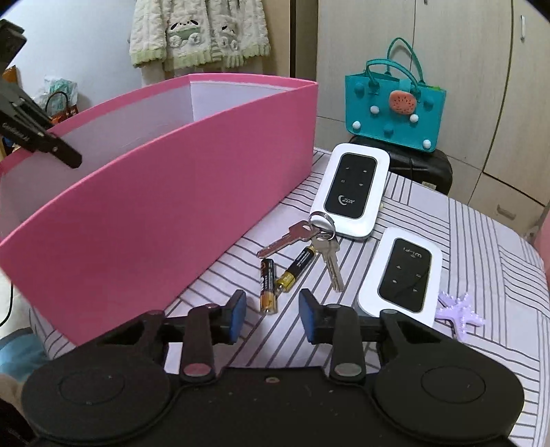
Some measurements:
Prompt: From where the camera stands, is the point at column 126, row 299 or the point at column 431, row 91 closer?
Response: point at column 126, row 299

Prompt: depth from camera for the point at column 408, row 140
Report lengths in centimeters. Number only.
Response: 66.0

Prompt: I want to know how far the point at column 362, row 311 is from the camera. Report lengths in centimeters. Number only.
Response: 16.3

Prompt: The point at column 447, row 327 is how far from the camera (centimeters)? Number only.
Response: 15.3

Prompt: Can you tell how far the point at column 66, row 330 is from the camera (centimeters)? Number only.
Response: 9.6

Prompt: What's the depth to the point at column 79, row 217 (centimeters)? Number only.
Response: 8.9

